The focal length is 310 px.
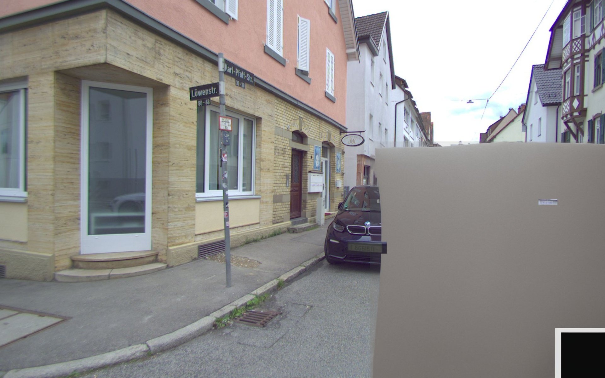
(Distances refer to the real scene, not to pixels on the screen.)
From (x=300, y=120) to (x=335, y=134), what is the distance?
3430 mm

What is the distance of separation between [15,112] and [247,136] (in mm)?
4571

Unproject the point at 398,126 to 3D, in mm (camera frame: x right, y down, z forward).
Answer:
(10991, -6177, 34289)

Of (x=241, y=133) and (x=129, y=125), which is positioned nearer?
(x=129, y=125)

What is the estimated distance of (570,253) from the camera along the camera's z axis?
7098mm

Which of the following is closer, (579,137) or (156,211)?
(156,211)

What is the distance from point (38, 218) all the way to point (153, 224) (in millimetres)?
1693

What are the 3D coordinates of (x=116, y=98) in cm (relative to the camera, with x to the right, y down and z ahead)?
(-322, -148, 553)

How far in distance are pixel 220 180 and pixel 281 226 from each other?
248cm

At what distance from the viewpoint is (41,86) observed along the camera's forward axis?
16.5ft

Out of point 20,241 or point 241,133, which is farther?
point 241,133

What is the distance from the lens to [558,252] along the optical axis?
7.24 meters

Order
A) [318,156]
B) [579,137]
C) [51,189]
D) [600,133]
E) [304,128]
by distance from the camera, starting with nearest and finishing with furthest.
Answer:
[51,189]
[304,128]
[318,156]
[600,133]
[579,137]

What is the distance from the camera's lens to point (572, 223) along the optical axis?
9.58 metres

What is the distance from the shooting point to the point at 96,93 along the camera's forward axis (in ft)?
17.8

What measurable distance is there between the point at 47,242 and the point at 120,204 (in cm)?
116

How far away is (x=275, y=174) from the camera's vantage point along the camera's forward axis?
8848 mm

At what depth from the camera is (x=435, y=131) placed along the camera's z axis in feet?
262

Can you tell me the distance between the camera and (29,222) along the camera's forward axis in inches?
202

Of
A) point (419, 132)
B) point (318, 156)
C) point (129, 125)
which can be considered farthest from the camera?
point (419, 132)

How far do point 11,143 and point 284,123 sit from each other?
605 centimetres

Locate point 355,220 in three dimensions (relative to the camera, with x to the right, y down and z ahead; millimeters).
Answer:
(1048, 618, 5760)

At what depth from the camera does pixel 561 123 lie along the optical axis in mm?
24160
